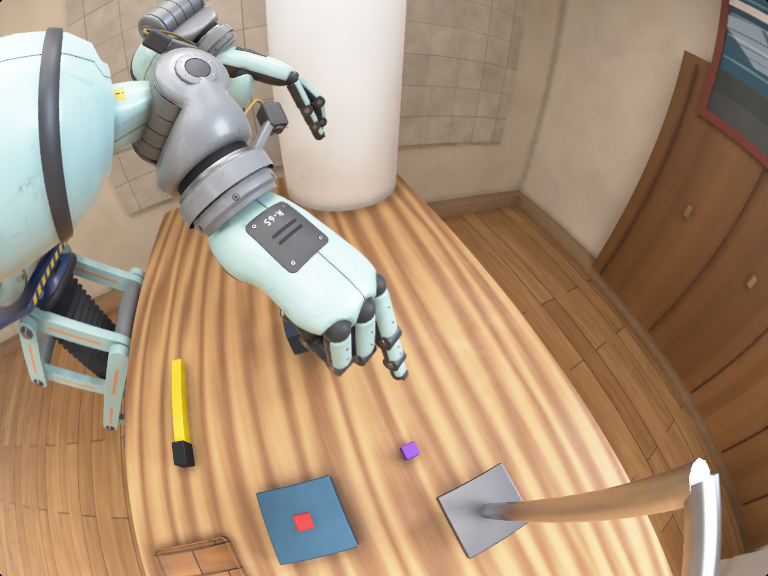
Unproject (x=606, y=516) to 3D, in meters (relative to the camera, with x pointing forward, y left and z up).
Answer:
(0.084, -0.117, -0.120)

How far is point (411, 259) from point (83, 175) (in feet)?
1.827

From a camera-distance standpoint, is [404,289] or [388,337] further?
[404,289]

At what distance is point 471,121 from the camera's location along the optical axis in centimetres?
151.9

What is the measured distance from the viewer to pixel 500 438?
0.355 m

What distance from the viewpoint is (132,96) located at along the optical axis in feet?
0.278

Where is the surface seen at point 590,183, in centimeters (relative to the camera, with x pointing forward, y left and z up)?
(149.4, -137.8, 69.8)

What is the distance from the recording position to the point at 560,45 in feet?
3.914

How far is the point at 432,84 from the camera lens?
4.154 ft

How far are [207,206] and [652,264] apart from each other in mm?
1900

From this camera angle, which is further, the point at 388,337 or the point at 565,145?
the point at 565,145

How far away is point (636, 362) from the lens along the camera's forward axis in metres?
1.201

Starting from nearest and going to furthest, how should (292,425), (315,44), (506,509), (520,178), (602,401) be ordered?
(506,509)
(292,425)
(315,44)
(602,401)
(520,178)

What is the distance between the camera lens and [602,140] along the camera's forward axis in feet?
4.199

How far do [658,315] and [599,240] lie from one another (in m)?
0.660

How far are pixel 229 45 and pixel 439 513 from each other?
0.623 m

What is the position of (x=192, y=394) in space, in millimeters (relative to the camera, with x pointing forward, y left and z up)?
(374, 310, -173)

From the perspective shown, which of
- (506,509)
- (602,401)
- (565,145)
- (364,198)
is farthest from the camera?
(565,145)

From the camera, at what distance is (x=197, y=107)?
4.16 inches

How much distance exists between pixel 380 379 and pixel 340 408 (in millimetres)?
75

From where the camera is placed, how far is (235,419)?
0.358m

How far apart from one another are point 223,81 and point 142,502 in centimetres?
53.6

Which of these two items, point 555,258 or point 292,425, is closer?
point 292,425
